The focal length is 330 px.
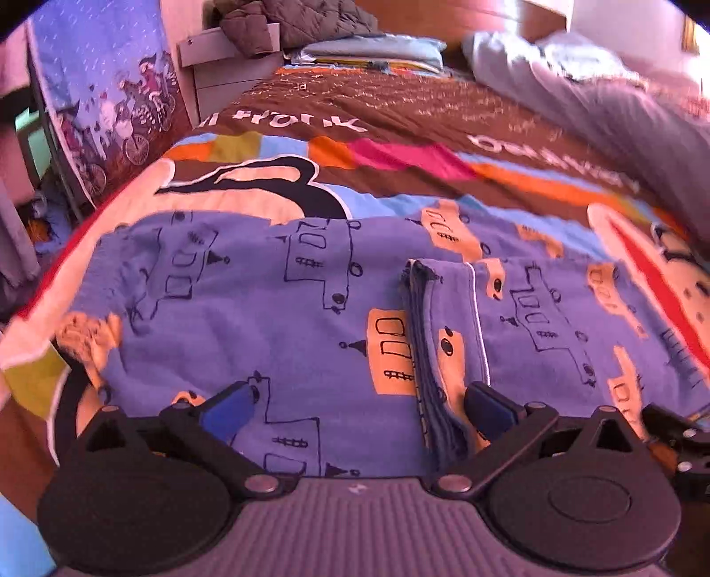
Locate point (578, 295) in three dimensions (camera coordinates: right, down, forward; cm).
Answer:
(15.8, -0.8, 19.7)

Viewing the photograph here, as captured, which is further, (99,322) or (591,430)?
(99,322)

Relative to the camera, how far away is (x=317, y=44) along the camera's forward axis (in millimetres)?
1001

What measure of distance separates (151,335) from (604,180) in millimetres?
645

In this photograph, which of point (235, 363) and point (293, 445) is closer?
point (293, 445)

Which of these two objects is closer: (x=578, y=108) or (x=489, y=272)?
(x=489, y=272)

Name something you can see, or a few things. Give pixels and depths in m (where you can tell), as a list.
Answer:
- printed hanging (111, 89)
- bedspread (399, 124): 0.447 m

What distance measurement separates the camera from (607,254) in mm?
266

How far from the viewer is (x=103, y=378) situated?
116 millimetres

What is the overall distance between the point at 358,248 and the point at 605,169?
60.6cm

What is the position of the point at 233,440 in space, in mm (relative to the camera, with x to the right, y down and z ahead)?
(-50, 54, 118)

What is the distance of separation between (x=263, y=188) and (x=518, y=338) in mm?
238

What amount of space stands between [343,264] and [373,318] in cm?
4.1

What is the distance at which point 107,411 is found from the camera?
2.94 inches

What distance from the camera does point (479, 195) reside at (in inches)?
12.18

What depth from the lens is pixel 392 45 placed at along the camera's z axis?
106.8 centimetres

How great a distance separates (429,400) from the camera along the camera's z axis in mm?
140

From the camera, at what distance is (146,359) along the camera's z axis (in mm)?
135
